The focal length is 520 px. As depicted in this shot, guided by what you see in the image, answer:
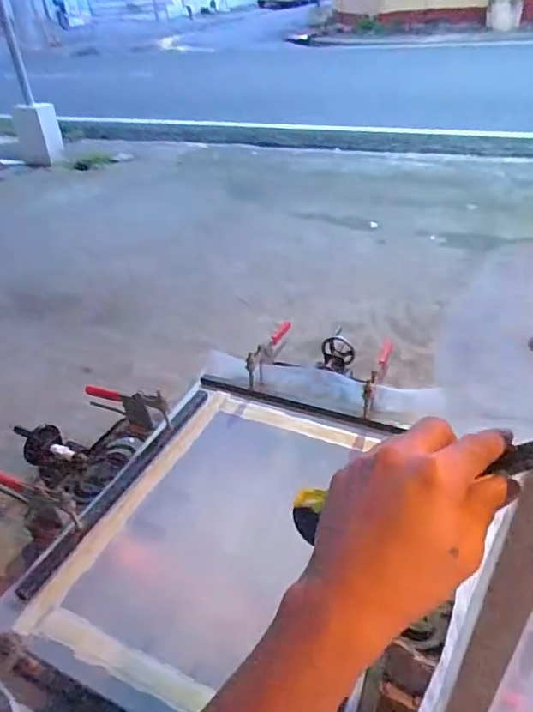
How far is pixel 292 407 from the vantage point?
4.243 feet

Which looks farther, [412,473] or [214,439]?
[214,439]

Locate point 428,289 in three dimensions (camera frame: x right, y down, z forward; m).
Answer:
(0.622, -0.254, 1.994)

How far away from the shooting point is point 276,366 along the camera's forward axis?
1.309 meters

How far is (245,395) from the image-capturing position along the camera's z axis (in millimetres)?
1324

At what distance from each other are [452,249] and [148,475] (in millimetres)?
1706

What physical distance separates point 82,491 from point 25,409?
0.440 metres

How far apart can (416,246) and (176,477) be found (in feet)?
5.251

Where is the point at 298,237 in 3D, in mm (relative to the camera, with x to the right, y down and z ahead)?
(149, -552, 2422)

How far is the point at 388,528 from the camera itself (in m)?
0.267

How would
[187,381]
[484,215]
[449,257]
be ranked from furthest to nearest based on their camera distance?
[484,215] → [449,257] → [187,381]

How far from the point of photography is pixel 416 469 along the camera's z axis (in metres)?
0.280

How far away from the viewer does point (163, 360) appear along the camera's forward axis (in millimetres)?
1715

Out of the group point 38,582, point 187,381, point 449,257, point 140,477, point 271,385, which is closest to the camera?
point 38,582

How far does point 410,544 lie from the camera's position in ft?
0.854

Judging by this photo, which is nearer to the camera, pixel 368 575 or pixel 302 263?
pixel 368 575

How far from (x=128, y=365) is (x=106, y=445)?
18.90 inches

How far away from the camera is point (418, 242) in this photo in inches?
91.15

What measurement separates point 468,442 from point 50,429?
1139 millimetres

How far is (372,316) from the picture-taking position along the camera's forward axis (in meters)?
1.815

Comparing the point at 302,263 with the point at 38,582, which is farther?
the point at 302,263

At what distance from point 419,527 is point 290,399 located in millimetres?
1033

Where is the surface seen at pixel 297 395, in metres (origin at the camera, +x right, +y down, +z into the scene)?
(0.077, 0.097, 1.291)
